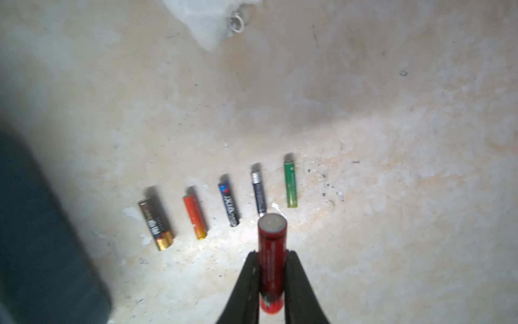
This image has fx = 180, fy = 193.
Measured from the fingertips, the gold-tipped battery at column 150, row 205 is 0.132 metres away.
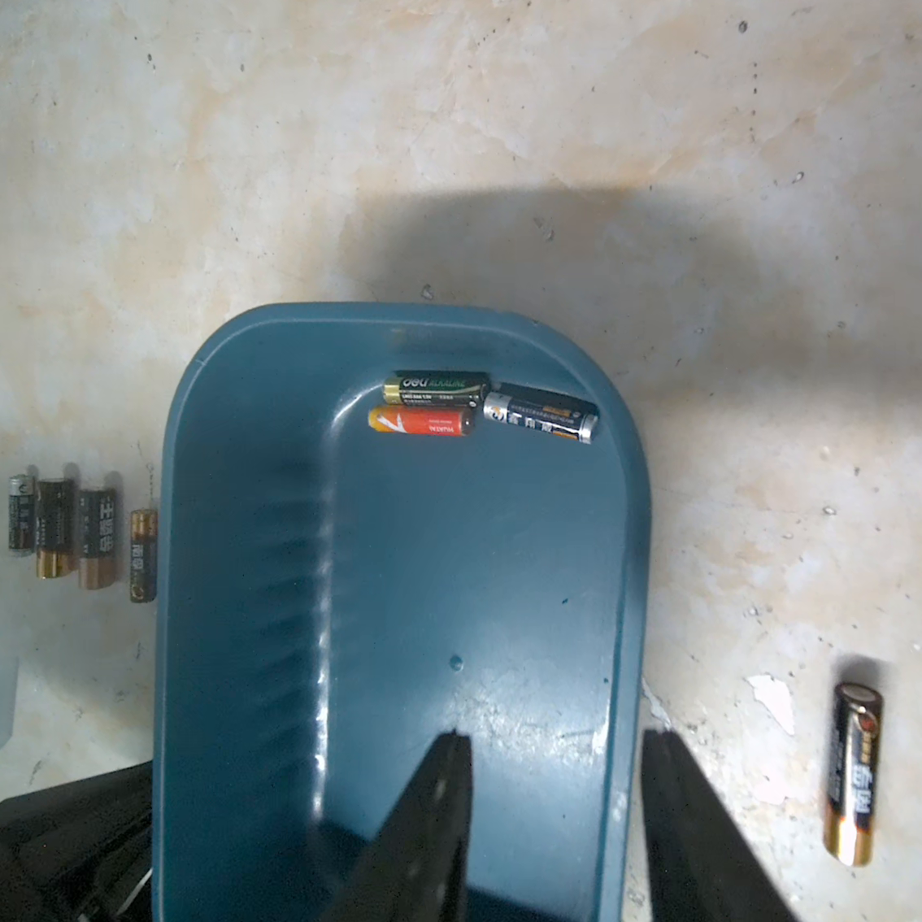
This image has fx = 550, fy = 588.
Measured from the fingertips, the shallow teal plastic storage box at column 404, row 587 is 0.144 metres away.
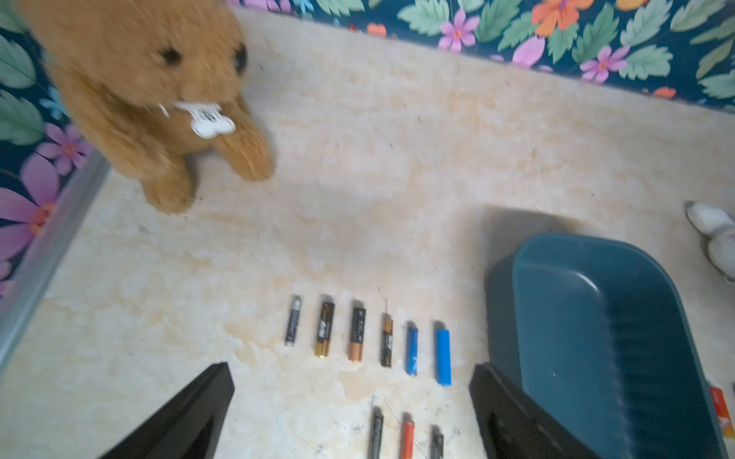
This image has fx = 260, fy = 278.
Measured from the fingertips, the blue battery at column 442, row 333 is 0.197 metres away.
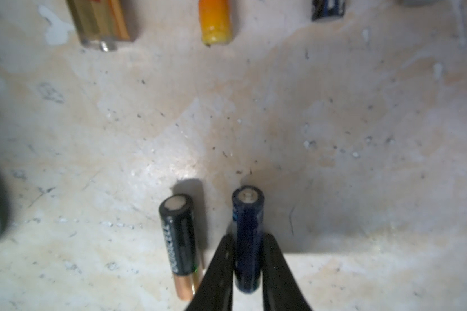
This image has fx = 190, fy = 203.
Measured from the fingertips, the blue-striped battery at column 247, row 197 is 0.033 metres away.
